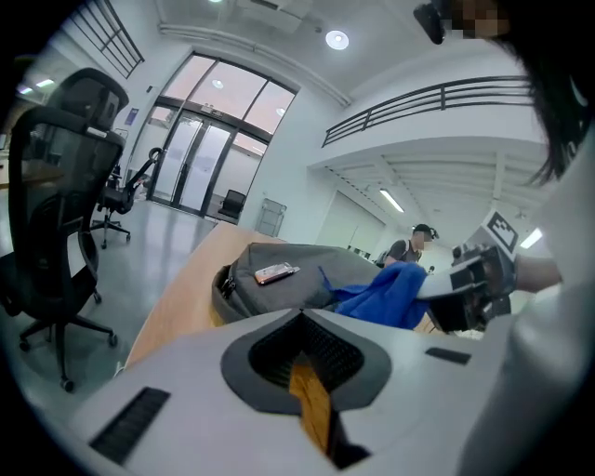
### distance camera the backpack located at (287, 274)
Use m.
0.25

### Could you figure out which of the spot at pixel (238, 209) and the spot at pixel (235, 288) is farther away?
spot at pixel (238, 209)

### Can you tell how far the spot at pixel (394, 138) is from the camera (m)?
1.47

